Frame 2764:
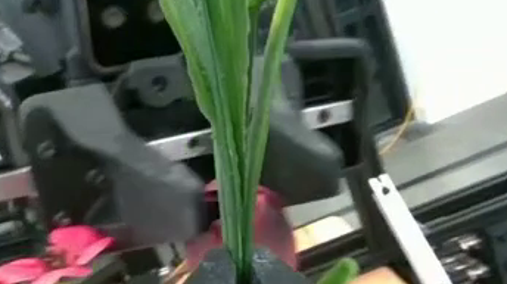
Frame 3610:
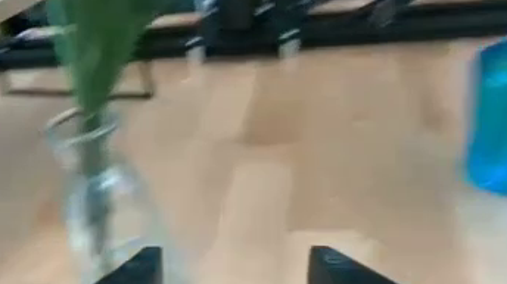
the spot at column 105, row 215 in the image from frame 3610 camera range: 8.8 in
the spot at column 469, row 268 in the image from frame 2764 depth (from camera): 24.6 in
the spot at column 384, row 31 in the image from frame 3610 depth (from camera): 21.7 in
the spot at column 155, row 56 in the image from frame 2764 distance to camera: 7.8 in
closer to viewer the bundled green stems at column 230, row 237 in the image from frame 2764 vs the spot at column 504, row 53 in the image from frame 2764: The bundled green stems at column 230, row 237 in the image from frame 2764
